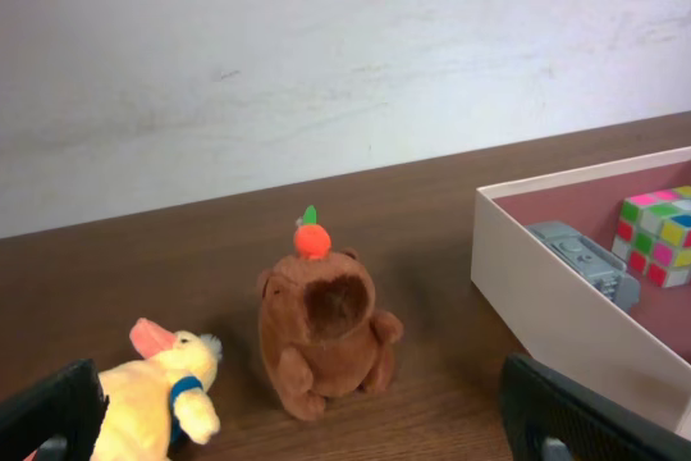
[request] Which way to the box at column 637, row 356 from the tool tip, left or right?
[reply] Right.
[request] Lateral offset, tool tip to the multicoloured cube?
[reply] 277 millimeters right.
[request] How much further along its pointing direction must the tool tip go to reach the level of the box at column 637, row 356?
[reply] 78 millimeters.
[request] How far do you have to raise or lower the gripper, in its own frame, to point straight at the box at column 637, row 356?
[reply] 66 millimeters down.
